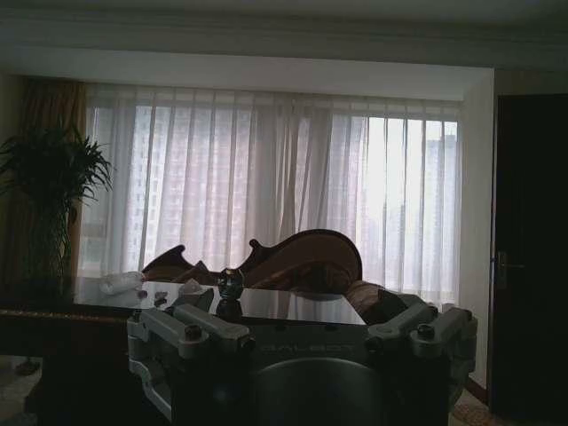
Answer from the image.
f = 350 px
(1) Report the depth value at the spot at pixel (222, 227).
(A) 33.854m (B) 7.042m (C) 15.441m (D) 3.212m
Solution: D
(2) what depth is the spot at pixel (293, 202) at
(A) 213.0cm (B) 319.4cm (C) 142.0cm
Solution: B
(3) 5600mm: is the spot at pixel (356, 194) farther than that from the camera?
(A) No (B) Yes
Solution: A
